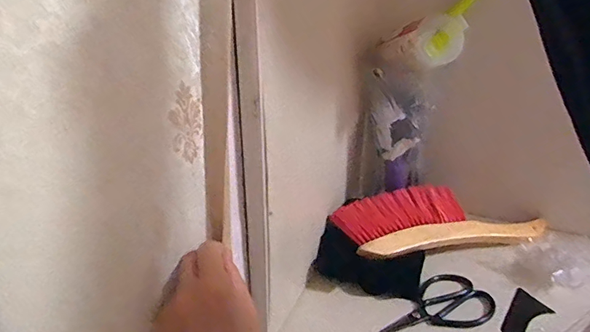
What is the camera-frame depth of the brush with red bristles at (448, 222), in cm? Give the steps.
Opposite edges: (352, 241), (543, 220)
Real size parallel to the image plane ≈ 30.7 cm
Size in pixels = √((543 − 352)² + (241 − 220)²) = 192 px
Focal length ≈ 450 px
Distance from the camera = focal length × real size / size in pixels = 450 × 30.7 / 192 = 72.0 cm
